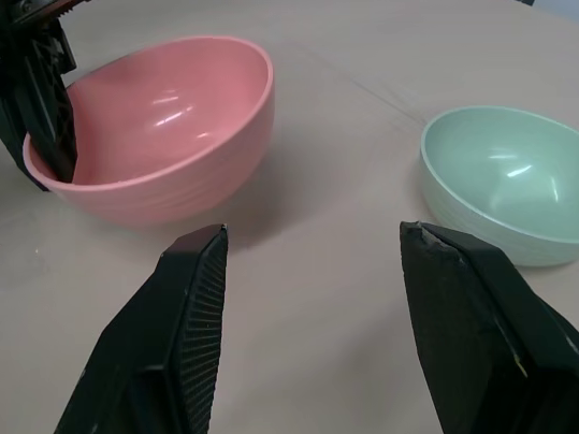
Input: Width of the pink bowl @ (175, 118) please. Use a full sentence.
Output: The true width of the pink bowl @ (175, 118) is 120 mm.
Input: How far is it from the pink bowl @ (175, 118) over to the green bowl @ (516, 179)? Use a full sentence.
Output: Taking depth into account, the pink bowl @ (175, 118) and the green bowl @ (516, 179) are 253 mm apart.
Input: camera to the pink bowl @ (175, 118) distance pls
Use a full sentence.
Output: From the viewpoint of this photo, the pink bowl @ (175, 118) is 293 mm away.
